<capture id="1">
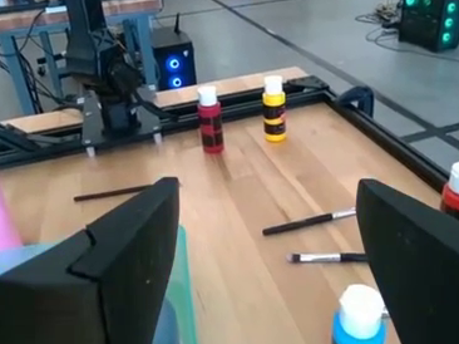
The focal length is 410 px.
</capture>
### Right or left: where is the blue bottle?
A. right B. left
A. right

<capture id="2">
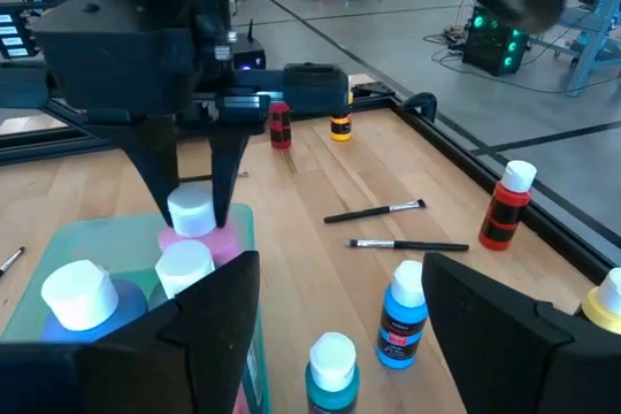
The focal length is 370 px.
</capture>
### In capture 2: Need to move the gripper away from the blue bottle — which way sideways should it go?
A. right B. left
B. left

